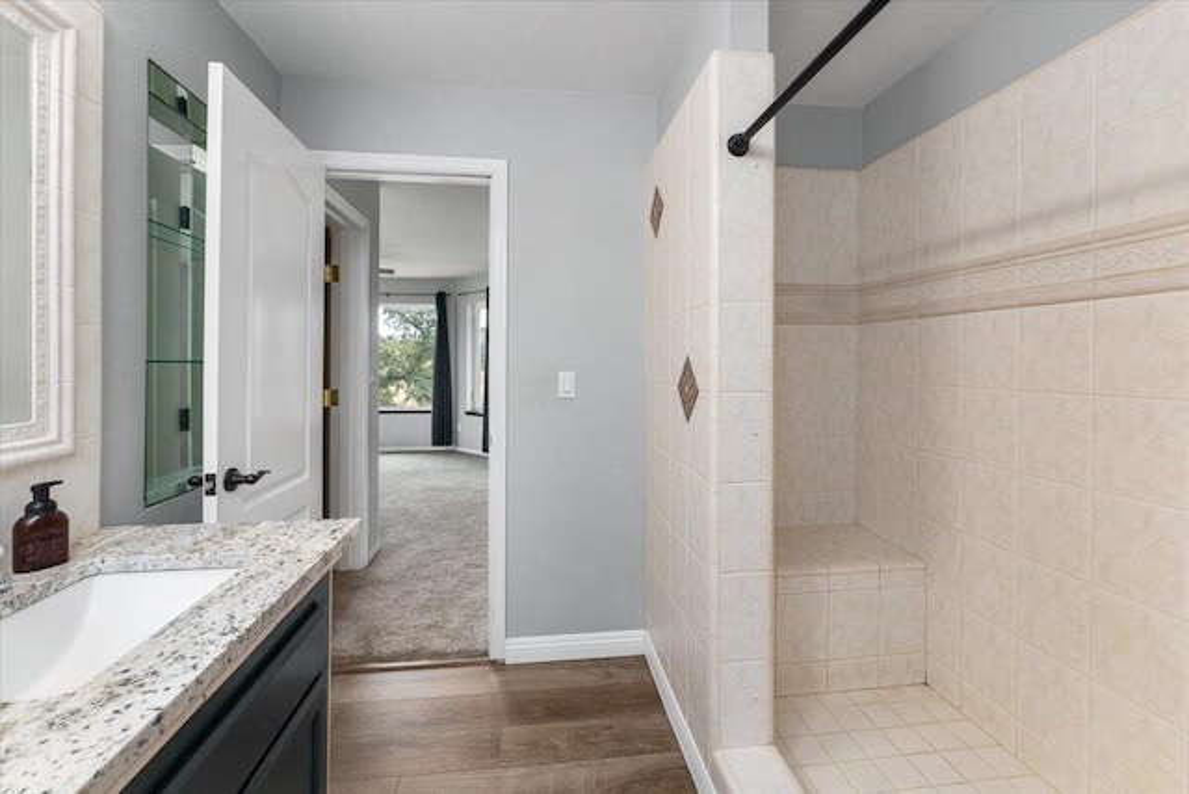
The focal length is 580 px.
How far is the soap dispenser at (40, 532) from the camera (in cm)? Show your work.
Edges: (39, 482), (41, 570)
True size ≈ 15.9 cm
Size in pixels = √((41 − 39)² + (570 − 482)²) = 88 px
Depth = focal length × true size / size in pixels = 580 × 15.9 / 88 = 104.8 cm
